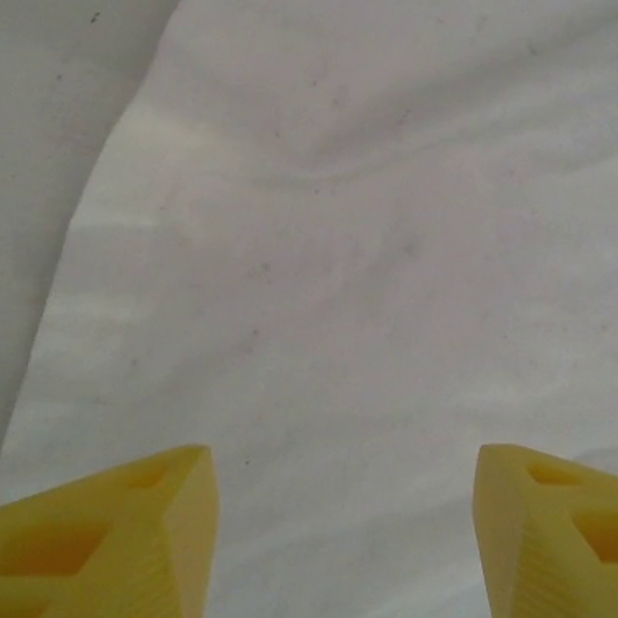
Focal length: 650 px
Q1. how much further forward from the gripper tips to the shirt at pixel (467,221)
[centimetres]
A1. Roughly 10.9 cm.

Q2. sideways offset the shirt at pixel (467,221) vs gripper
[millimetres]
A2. That's 37 mm to the right.

